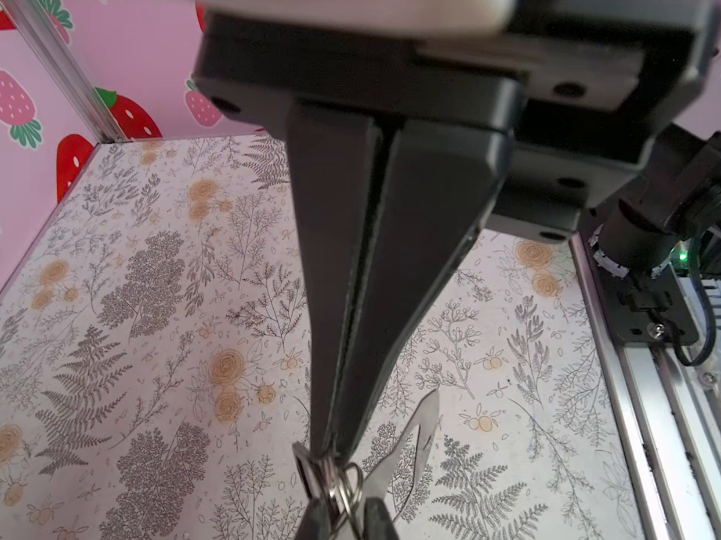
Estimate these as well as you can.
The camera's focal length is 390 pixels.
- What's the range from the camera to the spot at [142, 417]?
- The spot at [142, 417] appears at a camera distance of 0.381m.
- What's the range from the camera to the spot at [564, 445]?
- The spot at [564, 445] appears at a camera distance of 0.330m.
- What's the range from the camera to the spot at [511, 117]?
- The spot at [511, 117] appears at a camera distance of 0.074m.
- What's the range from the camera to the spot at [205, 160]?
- The spot at [205, 160] appears at a camera distance of 0.613m.
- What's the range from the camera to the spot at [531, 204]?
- The spot at [531, 204] appears at a camera distance of 0.116m.
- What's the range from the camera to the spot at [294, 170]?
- The spot at [294, 170] appears at a camera distance of 0.084m.
